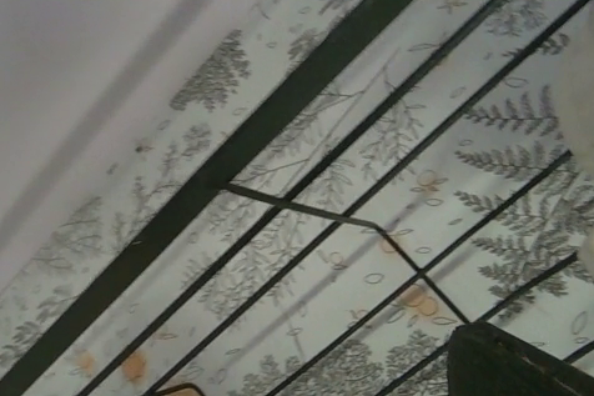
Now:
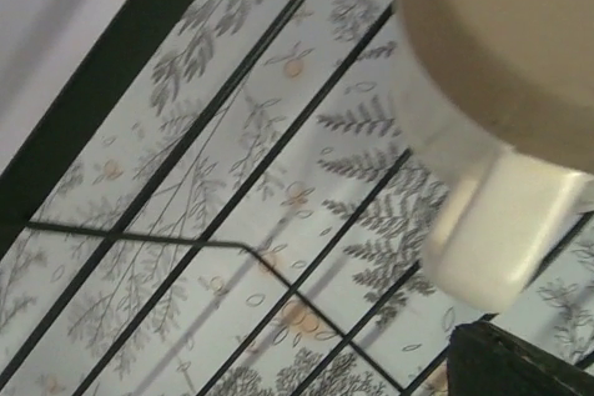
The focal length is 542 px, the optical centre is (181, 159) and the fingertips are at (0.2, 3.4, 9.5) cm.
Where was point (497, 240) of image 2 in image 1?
out of view
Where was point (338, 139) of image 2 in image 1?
[480, 132]
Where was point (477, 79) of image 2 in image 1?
out of view
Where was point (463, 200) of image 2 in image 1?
out of view
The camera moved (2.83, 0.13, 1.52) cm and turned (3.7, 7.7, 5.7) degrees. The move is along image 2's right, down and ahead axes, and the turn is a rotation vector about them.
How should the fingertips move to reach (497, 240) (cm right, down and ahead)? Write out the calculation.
In image 1: out of view, so can't triangulate
Depth ≈ 11.3 cm
Right of the camera = (x − centre x) × depth / focal length = (497 − 181) × 11.3 / 542 = 6.6 cm
Down from the camera = (y − centre y) × depth / focal length = (240 − 159) × 11.3 / 542 = 1.7 cm
Offset = (right, down, depth) − fingertips = (6.6, 1.7, 11.3) − (0.2, 3.4, 9.5) = (6.4, -1.7, 1.8) cm
Between the fingers? no
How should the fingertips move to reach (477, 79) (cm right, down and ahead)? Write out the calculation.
In image 1: out of view, so can't triangulate
Depth ≈ 10.7 cm
Right of the camera = (x − centre x) × depth / focal length = (477 − 181) × 10.7 / 542 = 5.8 cm
Down from the camera = (y − centre y) × depth / focal length = (79 − 159) × 10.7 / 542 = -1.6 cm
Offset = (right, down, depth) − fingertips = (5.8, -1.6, 10.7) − (0.2, 3.4, 9.5) = (5.6, -5.0, 1.2) cm
Between the fingers? no
